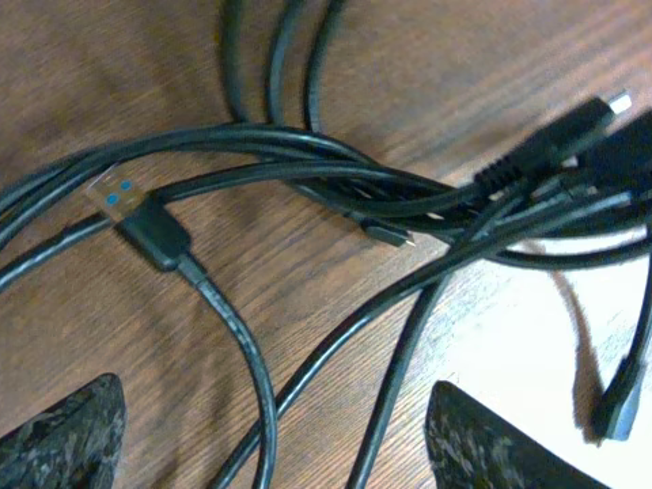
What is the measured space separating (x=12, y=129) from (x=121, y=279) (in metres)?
0.07

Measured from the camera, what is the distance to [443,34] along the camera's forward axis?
207 millimetres

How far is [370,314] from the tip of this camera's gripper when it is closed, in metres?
0.07

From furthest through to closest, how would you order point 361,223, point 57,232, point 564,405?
point 564,405
point 361,223
point 57,232

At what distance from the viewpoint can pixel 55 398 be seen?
149mm

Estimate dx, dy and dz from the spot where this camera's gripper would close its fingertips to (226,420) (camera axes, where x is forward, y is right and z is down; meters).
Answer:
(0.072, -0.029, 0.034)

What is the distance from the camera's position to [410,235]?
7.67 inches

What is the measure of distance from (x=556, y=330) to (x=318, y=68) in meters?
0.16

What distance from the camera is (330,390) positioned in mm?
180

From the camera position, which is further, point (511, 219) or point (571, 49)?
point (571, 49)

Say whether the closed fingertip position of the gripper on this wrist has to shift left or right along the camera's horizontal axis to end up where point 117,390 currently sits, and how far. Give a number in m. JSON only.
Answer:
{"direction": "left", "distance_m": 0.035}

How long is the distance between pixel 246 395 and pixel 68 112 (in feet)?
0.42

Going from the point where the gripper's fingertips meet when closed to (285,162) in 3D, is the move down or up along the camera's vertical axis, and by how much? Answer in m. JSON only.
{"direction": "up", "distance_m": 0.063}

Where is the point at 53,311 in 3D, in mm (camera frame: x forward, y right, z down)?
(150, -99, 24)

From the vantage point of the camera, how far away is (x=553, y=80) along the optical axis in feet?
0.73

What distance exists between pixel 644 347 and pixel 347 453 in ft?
0.50

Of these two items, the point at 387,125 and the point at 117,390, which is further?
the point at 387,125

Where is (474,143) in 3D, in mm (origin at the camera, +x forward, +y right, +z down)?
(208, 67, -46)

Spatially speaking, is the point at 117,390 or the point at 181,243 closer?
the point at 117,390

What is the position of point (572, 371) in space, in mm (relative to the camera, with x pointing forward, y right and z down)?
(216, 115, 60)

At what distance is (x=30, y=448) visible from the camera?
2.32 inches

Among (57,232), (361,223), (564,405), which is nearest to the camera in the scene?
(57,232)

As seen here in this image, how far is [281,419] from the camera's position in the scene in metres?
0.17

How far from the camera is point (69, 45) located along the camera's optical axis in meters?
0.16

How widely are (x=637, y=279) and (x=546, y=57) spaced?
0.12m

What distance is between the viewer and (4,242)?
0.434ft

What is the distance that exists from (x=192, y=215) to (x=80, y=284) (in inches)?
1.89
